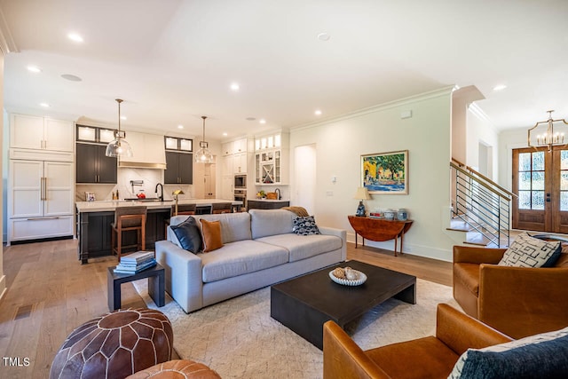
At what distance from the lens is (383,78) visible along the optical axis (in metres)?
3.69

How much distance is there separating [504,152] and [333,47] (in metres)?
6.95

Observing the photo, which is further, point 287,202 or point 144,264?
point 287,202

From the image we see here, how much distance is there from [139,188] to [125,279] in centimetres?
563

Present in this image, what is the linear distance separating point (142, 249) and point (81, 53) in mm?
2970

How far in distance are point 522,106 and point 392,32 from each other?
4.32 meters

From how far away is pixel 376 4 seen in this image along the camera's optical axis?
220cm

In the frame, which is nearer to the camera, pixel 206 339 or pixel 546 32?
pixel 206 339

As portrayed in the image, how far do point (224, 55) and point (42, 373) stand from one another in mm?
3276

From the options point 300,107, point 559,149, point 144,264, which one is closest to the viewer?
point 144,264

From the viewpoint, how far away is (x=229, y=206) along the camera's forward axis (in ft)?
16.9

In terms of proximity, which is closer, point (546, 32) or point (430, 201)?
point (546, 32)

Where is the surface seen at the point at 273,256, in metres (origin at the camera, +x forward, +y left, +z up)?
(2.97, 0.12, -0.80)

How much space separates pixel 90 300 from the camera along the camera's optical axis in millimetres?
2668

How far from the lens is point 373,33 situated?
2.59 m

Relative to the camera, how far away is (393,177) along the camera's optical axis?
4699 mm

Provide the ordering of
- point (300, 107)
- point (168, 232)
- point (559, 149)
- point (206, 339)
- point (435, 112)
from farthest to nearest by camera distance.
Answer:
point (559, 149) → point (300, 107) → point (435, 112) → point (168, 232) → point (206, 339)

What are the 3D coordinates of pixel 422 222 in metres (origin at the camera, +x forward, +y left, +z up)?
(4.40, -2.42, -0.58)

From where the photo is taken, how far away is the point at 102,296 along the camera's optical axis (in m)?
2.78

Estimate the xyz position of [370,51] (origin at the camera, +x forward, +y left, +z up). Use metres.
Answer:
(2.95, -1.02, 1.62)

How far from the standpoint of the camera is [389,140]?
4.77 metres

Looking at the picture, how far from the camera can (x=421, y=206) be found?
440 centimetres

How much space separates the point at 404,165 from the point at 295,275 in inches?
112
